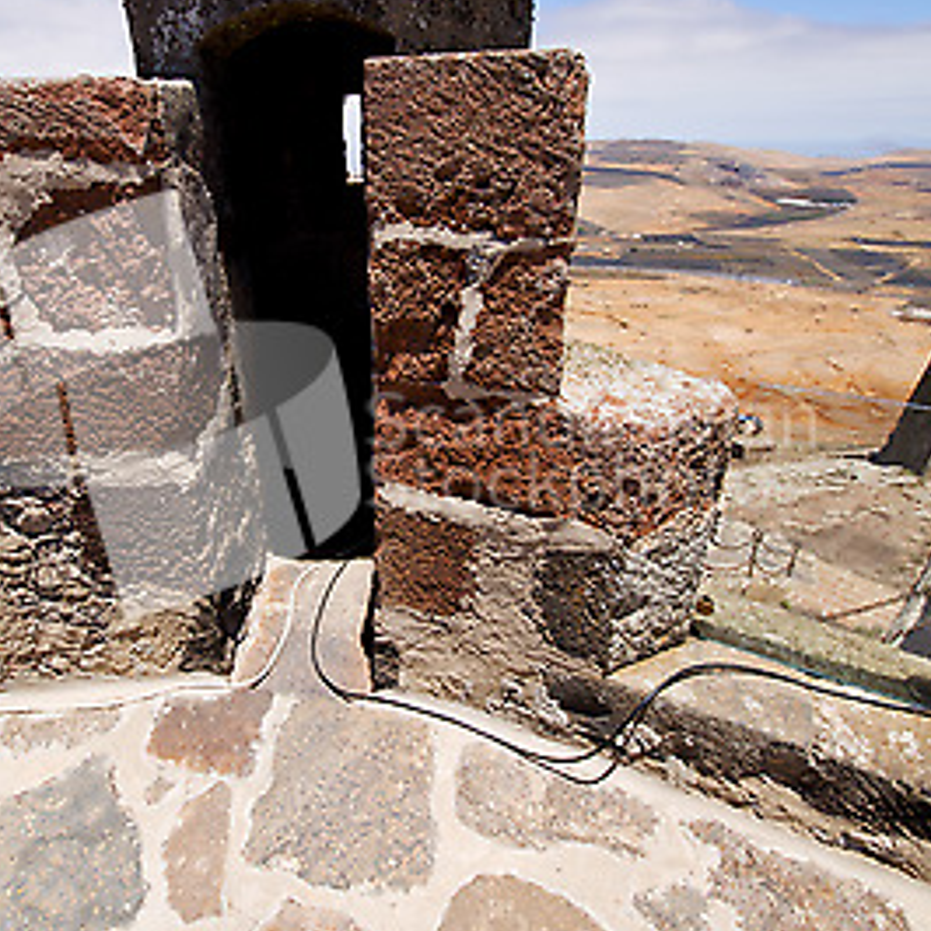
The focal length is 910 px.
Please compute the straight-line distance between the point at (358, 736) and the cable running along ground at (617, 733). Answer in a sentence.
It's about 1.8 feet.
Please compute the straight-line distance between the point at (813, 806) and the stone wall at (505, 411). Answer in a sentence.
It's about 3.1 feet.
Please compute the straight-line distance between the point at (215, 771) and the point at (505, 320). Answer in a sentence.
It's about 3.7 feet.
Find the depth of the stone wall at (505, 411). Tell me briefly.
5.9 feet, roughly.
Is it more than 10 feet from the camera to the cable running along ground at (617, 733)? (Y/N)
N.
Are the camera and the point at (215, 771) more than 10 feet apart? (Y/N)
N.
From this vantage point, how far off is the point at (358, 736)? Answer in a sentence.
I'd estimate 6.6 feet.
